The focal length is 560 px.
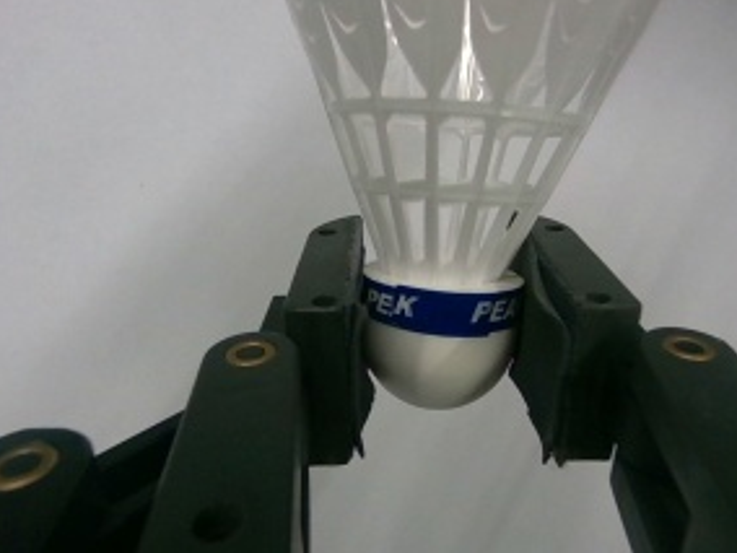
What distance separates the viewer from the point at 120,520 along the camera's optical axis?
0.064 m

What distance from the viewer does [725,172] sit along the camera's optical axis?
0.202 metres

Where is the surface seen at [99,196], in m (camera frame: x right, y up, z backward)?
(-0.089, 0.027, -0.190)

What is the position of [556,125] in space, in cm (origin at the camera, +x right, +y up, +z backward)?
(2.6, 2.1, -7.6)

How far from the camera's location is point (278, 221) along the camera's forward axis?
0.189m

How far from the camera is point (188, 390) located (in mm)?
168

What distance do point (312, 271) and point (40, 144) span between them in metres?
0.152

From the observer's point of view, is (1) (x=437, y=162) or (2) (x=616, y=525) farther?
(2) (x=616, y=525)

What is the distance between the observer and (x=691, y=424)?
5.9 centimetres

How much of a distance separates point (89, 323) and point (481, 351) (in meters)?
0.134

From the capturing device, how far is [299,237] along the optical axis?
0.613 ft

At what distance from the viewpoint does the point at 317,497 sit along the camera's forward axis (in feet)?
0.520

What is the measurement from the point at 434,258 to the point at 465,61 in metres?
0.029

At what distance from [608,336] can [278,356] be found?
1.81 inches

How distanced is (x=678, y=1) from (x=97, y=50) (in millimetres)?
235

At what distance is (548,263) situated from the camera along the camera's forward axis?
0.091 meters

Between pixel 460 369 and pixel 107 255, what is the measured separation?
0.137m

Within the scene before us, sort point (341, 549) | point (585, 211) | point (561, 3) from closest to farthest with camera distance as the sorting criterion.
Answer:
point (561, 3) < point (341, 549) < point (585, 211)

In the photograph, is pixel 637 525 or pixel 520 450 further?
pixel 520 450

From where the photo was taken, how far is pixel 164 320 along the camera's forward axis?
0.575 ft

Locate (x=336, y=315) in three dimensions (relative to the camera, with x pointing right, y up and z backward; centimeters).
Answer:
(-0.5, -0.6, -8.0)

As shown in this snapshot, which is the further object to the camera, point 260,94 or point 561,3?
point 260,94

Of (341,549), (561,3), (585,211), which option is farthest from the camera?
(585,211)
